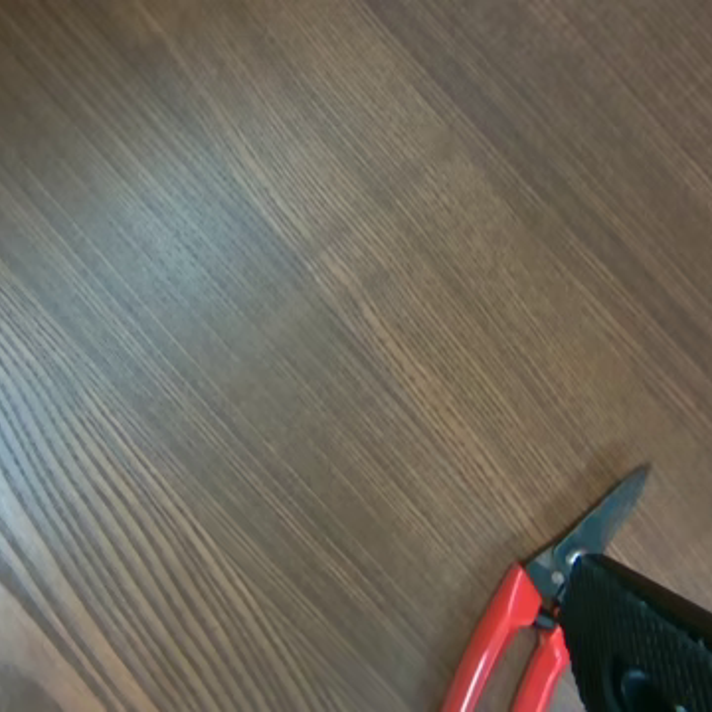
How far off is the red pliers at <527, 600> from the hand's fingertips? Roughly is fine.
The red pliers at <527, 600> are 259 millimeters away.
